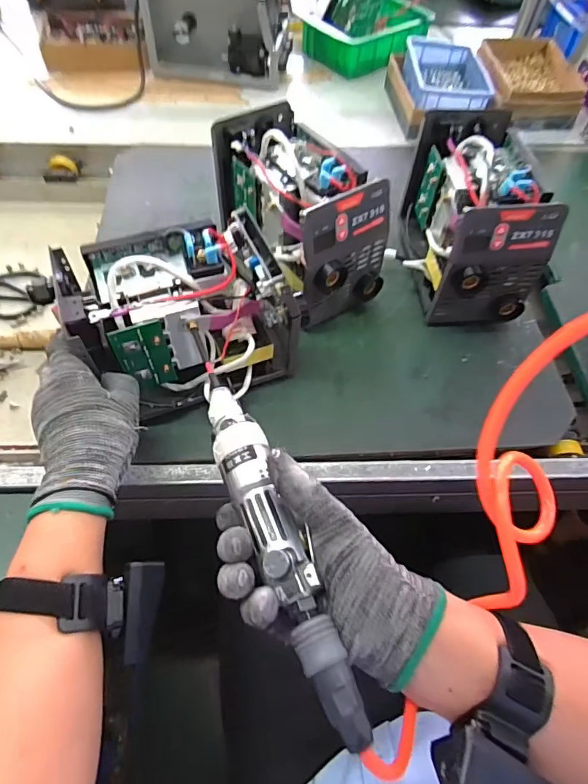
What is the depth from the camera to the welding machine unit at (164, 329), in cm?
48.9
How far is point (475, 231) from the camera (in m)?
0.546
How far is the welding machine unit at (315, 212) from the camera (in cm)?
59.1
